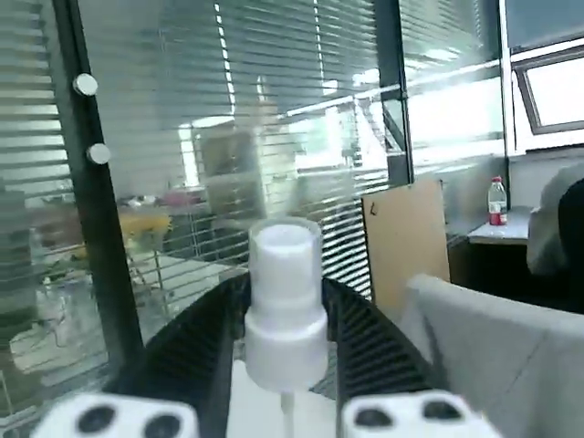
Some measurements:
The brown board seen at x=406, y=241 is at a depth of 124 cm.
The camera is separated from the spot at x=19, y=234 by 58 cm.
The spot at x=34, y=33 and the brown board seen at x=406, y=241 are 101 cm apart.
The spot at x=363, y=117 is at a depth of 112 cm.
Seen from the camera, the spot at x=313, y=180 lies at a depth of 99 cm.
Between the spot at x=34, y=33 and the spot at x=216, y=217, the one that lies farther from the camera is the spot at x=216, y=217.
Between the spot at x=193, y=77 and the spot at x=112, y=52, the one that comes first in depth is the spot at x=112, y=52.
